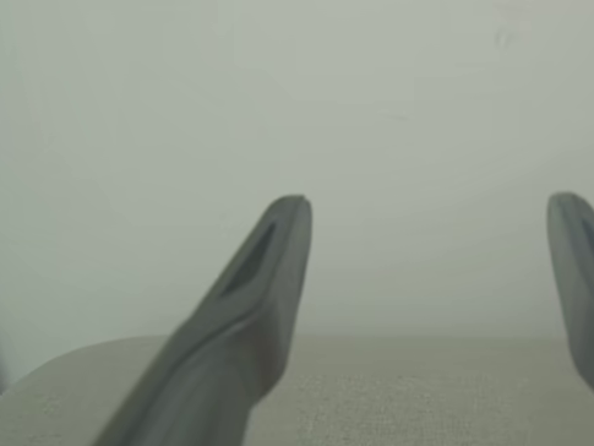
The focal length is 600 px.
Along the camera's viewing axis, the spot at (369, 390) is 45.3 cm out.
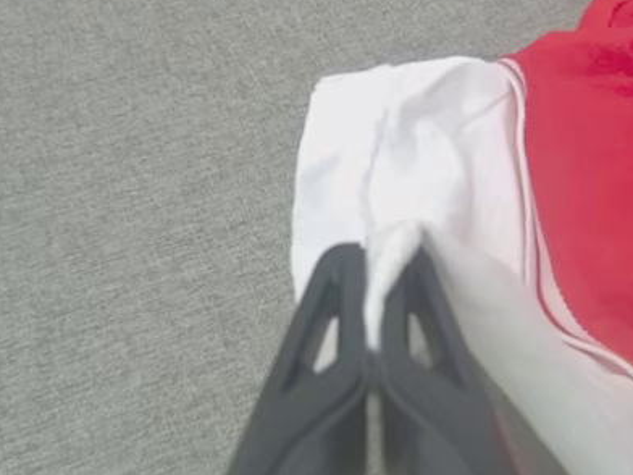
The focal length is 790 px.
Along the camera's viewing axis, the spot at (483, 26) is 27.7 cm out.
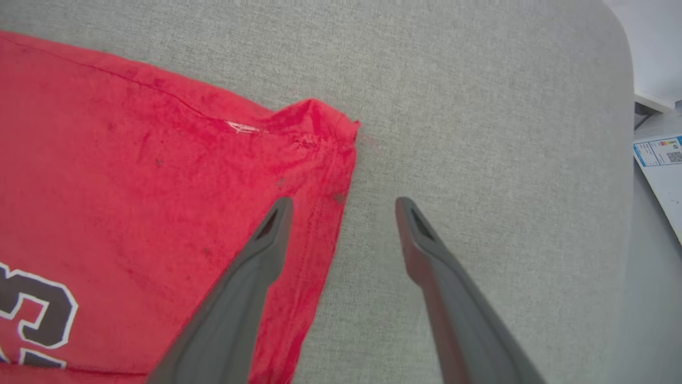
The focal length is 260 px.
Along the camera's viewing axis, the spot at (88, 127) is 15.3 cm out.
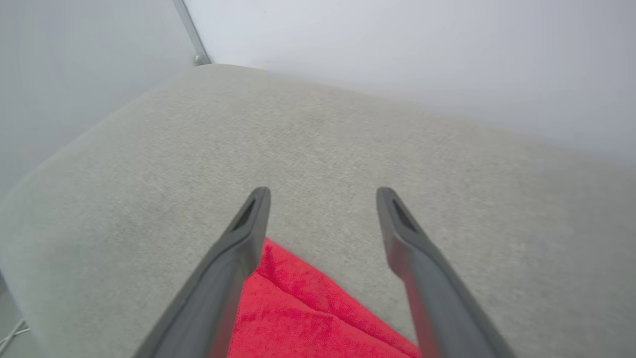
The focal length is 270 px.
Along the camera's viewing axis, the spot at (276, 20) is 67.1 cm out.
